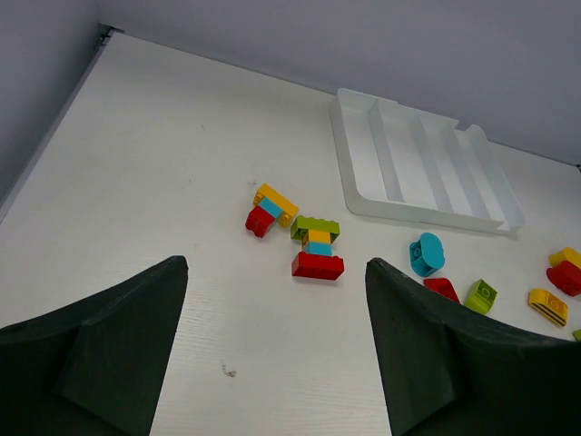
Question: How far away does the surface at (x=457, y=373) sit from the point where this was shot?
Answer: 0.068 m

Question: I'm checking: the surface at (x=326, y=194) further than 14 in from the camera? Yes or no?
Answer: yes

